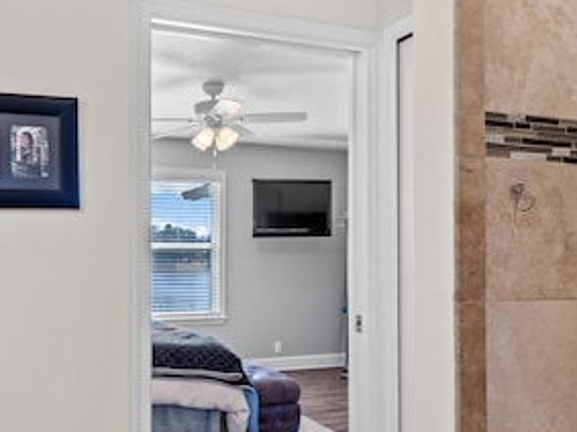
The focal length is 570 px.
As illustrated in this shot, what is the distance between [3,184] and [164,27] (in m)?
0.86

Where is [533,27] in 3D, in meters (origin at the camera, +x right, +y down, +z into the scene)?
(0.51, -0.40, 1.40)

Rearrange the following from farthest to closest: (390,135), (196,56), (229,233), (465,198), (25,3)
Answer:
(229,233) → (196,56) → (390,135) → (25,3) → (465,198)

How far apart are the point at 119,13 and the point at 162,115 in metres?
3.08

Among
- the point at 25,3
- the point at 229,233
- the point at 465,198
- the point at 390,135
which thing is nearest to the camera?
the point at 465,198

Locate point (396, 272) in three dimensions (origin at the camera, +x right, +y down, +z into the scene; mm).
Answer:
(427, 243, 2471)

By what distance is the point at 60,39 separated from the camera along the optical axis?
1.93 metres

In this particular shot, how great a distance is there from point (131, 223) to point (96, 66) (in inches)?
22.5

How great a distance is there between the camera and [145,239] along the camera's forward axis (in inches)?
80.1

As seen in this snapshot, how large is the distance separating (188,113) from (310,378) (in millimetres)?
3059

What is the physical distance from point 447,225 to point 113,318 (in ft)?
4.01

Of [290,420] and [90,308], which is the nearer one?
[90,308]

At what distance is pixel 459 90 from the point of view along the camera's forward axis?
1.29 metres

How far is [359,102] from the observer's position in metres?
2.61

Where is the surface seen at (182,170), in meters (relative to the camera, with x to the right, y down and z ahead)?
(-1.16, -0.48, 5.98)

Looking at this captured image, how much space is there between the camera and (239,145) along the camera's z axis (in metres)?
6.37

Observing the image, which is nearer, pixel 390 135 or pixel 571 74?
pixel 571 74

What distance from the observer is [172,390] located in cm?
316

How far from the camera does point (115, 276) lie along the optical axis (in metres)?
1.97

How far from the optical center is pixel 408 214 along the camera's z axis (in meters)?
2.47

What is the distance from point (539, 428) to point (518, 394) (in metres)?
0.10

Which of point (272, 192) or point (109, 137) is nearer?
point (109, 137)

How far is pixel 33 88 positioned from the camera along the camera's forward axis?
1.88 meters
